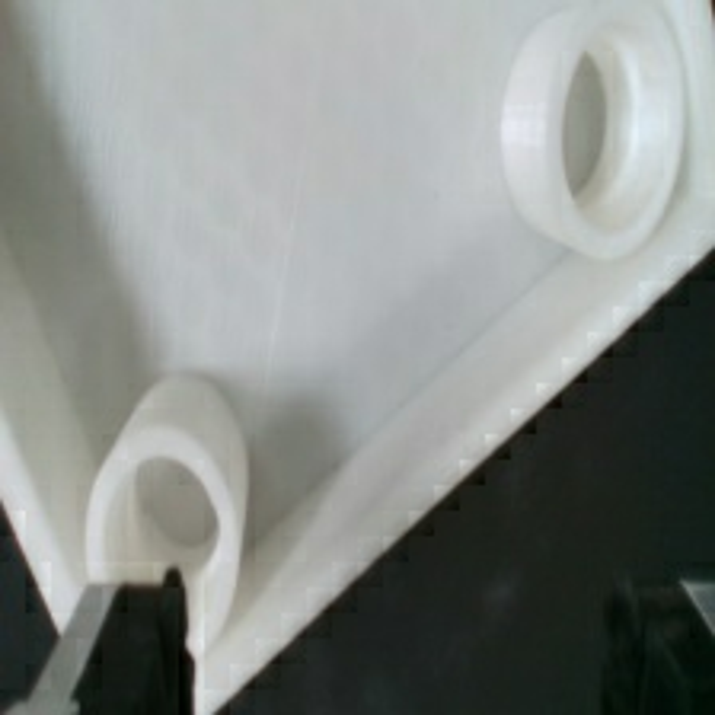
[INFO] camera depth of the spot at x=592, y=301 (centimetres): 12.2
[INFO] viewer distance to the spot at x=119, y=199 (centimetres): 12.6
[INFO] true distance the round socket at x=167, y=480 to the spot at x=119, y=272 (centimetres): 3.2
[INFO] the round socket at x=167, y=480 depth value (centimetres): 13.3
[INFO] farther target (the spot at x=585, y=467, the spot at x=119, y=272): spot at x=585, y=467
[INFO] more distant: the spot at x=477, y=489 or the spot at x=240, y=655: spot at x=477, y=489
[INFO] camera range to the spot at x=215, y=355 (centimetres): 13.4
